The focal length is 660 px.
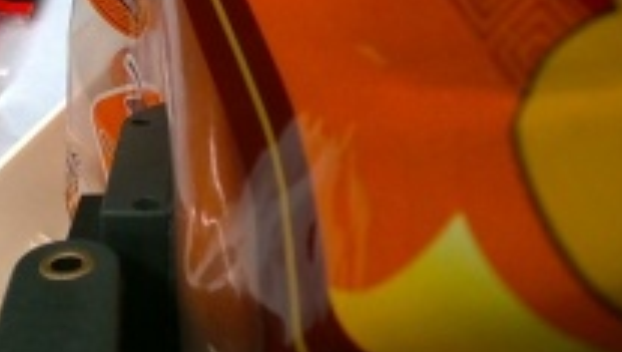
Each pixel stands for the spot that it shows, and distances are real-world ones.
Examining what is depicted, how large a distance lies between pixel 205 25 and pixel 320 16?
2.1cm

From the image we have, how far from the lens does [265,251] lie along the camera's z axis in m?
0.07

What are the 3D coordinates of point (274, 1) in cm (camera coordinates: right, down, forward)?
(-0.4, -1.9, 6.9)

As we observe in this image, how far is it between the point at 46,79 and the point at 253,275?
23.9 cm

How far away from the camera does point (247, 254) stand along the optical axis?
7.5 cm

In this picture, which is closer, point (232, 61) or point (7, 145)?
point (232, 61)

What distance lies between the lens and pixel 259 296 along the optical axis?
7.4cm

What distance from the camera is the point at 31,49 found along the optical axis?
28.9 cm

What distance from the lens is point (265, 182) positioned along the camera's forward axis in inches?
2.81

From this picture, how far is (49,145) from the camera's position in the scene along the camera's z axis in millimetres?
196

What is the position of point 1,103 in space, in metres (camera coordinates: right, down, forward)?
(-0.137, -0.031, 0.271)

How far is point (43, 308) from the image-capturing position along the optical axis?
0.07 meters

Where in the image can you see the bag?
(488, 52)

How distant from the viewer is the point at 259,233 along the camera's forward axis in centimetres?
7.3

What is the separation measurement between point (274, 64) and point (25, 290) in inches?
1.52
